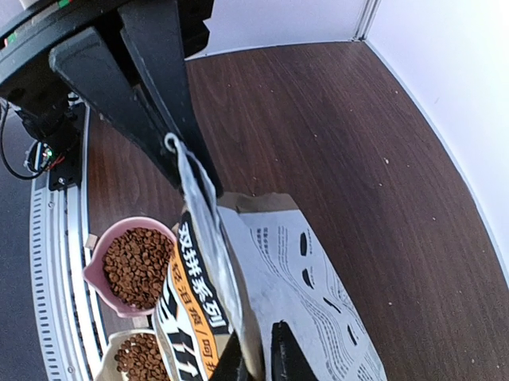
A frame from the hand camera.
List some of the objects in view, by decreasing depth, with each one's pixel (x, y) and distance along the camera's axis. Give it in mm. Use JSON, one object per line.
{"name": "brown kibble", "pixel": [135, 263], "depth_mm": 303}
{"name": "pink bowl", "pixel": [94, 275], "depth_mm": 286}
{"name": "brown kibble", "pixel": [139, 358], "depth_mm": 268}
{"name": "white bowl", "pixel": [108, 371], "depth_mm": 246}

